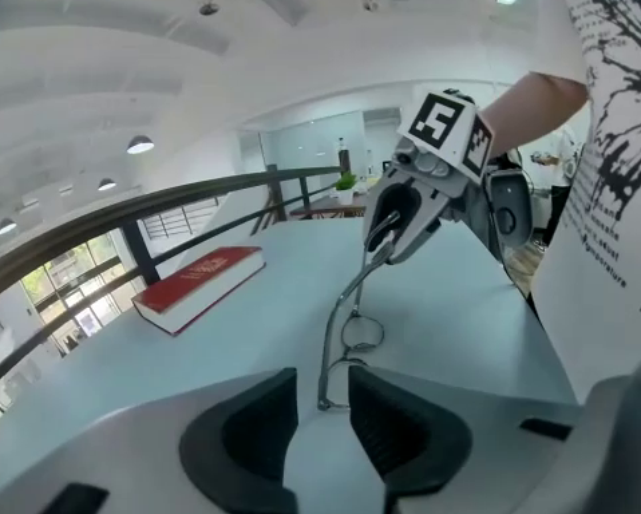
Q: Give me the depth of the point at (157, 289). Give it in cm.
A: 35.7cm
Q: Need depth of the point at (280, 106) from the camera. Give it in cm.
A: 373.7cm
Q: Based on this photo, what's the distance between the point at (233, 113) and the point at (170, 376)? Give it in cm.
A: 533.5cm
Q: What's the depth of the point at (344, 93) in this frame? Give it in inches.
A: 138.0in
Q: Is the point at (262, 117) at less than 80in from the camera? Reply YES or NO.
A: NO
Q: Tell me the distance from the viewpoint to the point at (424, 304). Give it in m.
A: 0.274m
